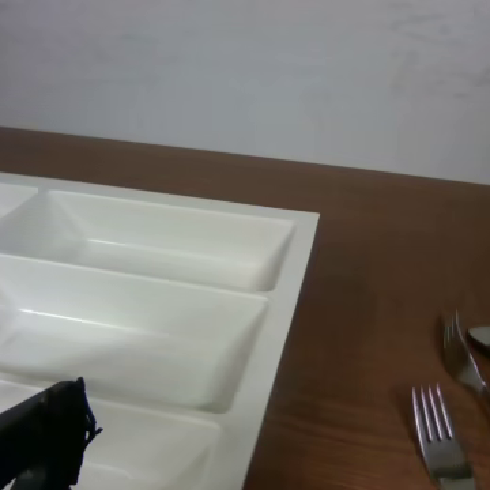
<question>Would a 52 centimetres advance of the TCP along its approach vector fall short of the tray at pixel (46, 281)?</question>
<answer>no</answer>
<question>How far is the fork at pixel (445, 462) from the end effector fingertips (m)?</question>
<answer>around 0.213 metres</answer>
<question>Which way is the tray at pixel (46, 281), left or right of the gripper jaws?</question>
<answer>left</answer>
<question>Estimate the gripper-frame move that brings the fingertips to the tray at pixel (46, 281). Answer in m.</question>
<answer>left 0.191 metres; down 0.094 metres; forward 0.219 metres</answer>
